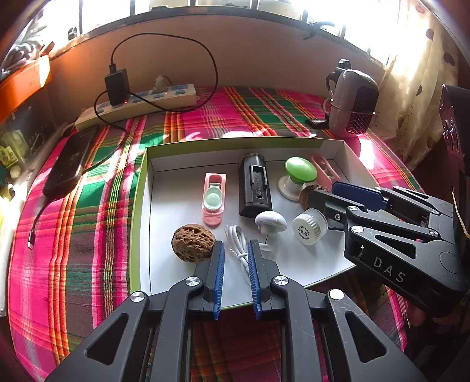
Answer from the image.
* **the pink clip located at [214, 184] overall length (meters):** 0.046
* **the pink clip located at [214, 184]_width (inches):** 0.7
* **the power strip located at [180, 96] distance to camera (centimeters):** 27.5
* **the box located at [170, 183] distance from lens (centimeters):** 17.5
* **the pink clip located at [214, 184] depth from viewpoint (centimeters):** 15.7
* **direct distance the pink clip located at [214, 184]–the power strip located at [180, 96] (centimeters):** 22.3
